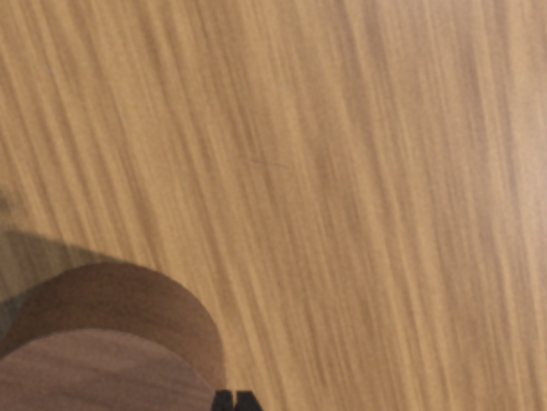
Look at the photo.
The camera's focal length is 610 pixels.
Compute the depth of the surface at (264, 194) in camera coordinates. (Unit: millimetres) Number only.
142
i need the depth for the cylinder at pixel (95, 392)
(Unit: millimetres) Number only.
117
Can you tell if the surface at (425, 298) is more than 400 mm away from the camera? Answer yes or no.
No
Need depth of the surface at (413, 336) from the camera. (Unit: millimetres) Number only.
158
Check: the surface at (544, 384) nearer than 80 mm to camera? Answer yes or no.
No
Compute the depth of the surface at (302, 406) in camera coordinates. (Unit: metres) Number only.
0.161
